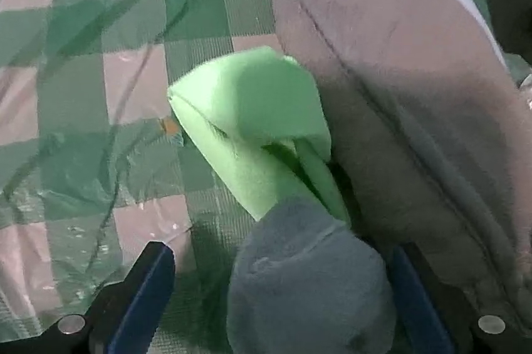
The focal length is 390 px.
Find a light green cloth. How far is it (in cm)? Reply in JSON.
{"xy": [249, 110], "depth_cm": 10.0}
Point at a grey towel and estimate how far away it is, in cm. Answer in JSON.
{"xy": [307, 299], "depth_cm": 9.1}
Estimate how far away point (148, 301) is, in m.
0.089
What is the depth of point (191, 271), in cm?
13.5
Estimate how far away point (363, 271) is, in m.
0.098
